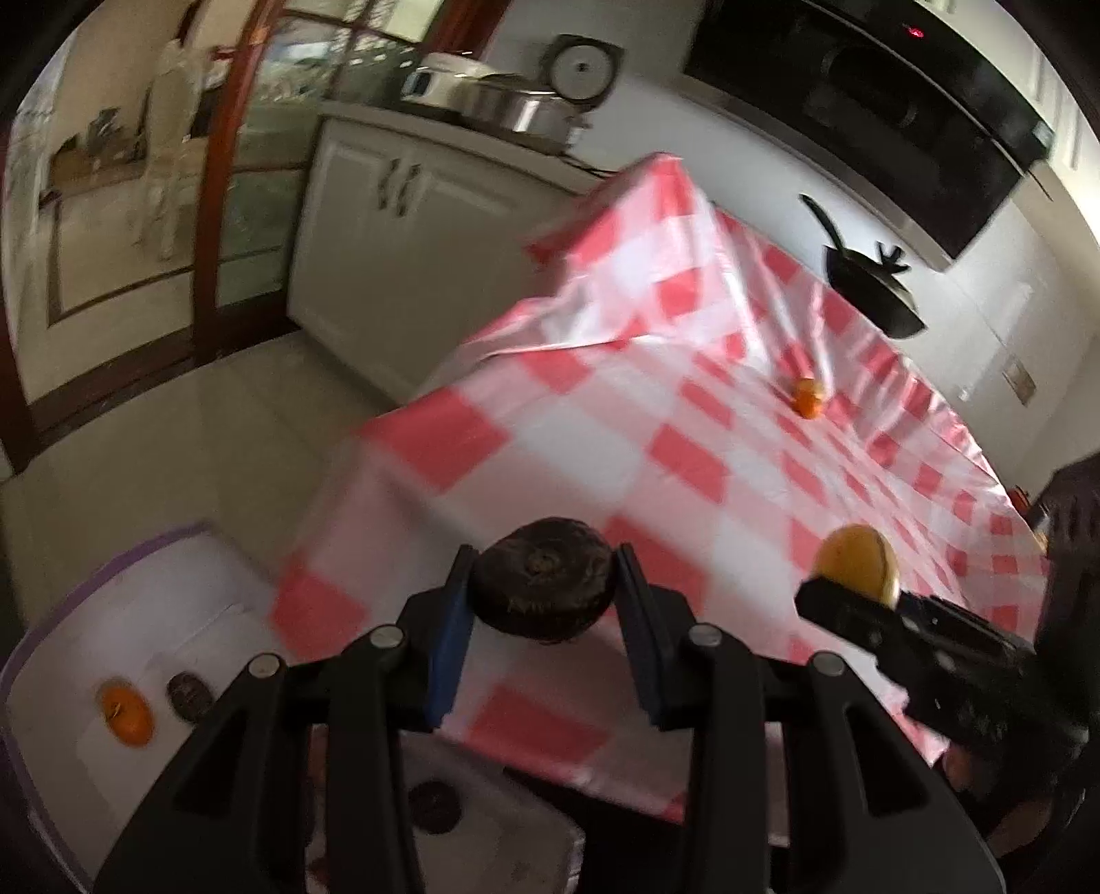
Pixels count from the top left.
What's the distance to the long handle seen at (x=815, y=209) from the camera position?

53.9 centimetres

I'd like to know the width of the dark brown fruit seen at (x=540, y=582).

3.6 centimetres

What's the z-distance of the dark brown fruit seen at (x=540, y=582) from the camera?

10.1 centimetres

